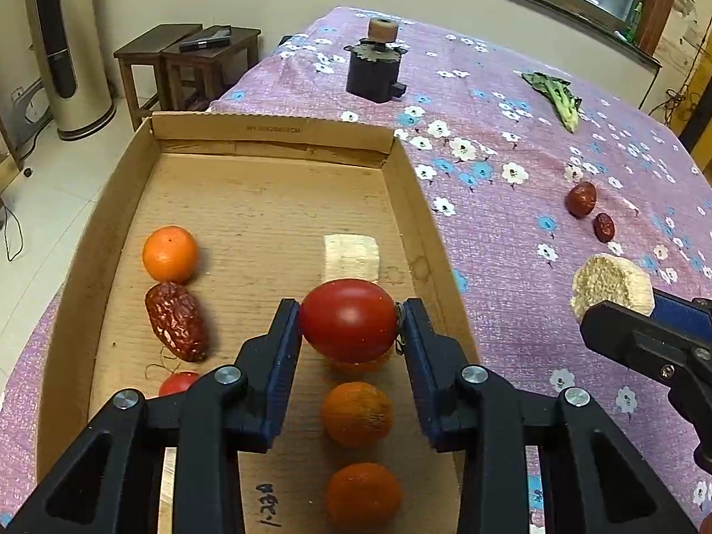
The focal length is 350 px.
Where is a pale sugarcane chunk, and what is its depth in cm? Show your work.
Pixel: (350, 257)
Edges: (323, 258), (380, 258)
Size in pixels = 380 - 323 = 57 px
True size ≈ 3.1 cm
Depth = focal length × true size / size in pixels = 350 × 3.1 / 57 = 19.0 cm
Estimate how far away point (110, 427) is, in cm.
5.3
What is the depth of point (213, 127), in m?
0.251
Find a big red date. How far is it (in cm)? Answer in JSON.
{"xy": [177, 321], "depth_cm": 14.9}
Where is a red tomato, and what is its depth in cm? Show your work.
Pixel: (348, 321)
Edges: (298, 318), (397, 325)
Size in pixels = √((397 - 298)² + (325 - 318)²) = 99 px
True size ≈ 3.2 cm
Depth = focal length × true size / size in pixels = 350 × 3.2 / 99 = 11.3 cm
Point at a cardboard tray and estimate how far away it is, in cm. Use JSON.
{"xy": [276, 192], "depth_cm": 25.3}
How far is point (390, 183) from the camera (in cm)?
28.1
